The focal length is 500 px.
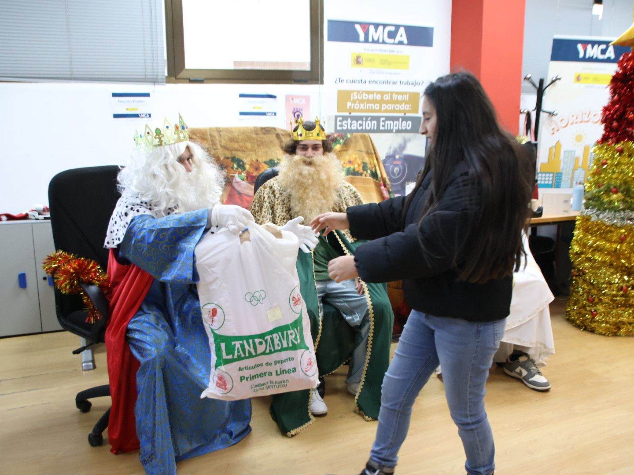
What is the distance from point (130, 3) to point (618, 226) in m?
3.61

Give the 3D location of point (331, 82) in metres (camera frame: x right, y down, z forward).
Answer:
(0.12, -1.25, 4.00)

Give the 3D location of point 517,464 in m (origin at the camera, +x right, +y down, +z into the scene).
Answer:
(0.81, 0.91, 1.99)

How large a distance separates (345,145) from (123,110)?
1602 mm

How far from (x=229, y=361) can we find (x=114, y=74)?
8.37 feet

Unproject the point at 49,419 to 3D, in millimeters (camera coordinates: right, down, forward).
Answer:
(-1266, 863, 2385)

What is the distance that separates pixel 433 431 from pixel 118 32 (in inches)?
126

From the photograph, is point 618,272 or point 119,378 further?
point 618,272

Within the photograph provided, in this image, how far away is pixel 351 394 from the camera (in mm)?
2607

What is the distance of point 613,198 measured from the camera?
10.5 ft

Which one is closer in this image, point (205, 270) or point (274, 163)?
point (205, 270)

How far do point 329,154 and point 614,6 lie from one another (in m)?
3.93

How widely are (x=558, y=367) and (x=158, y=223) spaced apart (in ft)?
7.81

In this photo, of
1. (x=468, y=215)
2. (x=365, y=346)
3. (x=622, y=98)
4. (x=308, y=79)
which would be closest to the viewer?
(x=468, y=215)

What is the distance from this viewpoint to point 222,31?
12.1 feet

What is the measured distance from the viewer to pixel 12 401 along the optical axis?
256 centimetres

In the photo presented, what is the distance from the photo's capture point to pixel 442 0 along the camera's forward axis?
4207mm

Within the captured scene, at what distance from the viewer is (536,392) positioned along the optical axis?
261 centimetres

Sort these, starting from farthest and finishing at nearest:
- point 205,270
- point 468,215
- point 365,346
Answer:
point 365,346 → point 205,270 → point 468,215

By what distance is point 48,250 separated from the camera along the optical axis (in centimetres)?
334

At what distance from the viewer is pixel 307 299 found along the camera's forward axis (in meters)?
2.37

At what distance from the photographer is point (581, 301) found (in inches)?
137
